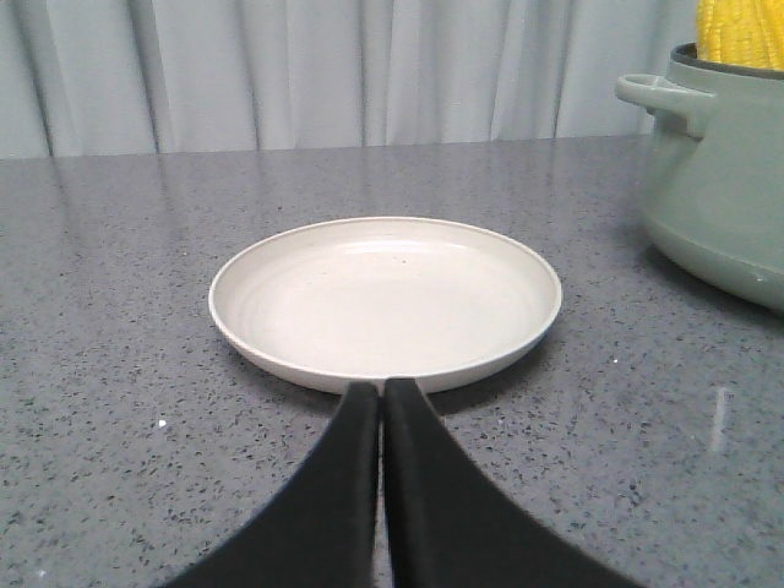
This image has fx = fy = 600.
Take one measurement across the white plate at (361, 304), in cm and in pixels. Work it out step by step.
True size: about 18.4 cm
Edges: (210, 306), (560, 302)
Apparent size = sqrt((560 - 210)^2 + (306 - 302)^2) = 350 px
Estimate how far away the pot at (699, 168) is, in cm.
34.4
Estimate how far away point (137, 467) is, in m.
0.254
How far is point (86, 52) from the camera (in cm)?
68.0
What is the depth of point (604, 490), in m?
0.237
